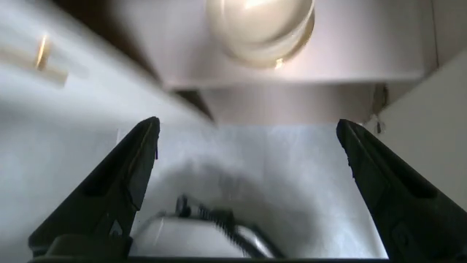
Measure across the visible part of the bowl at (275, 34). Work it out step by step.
True size ≈ 13.5 cm
Opposite edges: (213, 34), (311, 34)
Apparent size = 311 − 213 = 98 px
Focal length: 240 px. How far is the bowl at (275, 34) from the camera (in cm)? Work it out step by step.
Distance from the camera = focal length × true size ÷ apparent size = 240 × 13.5 ÷ 98 = 33.1 cm
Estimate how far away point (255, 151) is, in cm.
75.4
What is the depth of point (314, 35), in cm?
35.7
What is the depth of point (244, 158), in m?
0.759
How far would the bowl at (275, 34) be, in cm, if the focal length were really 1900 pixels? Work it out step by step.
Distance from the camera = focal length × true size ÷ apparent size = 1900 × 13.5 ÷ 98 = 261.7 cm
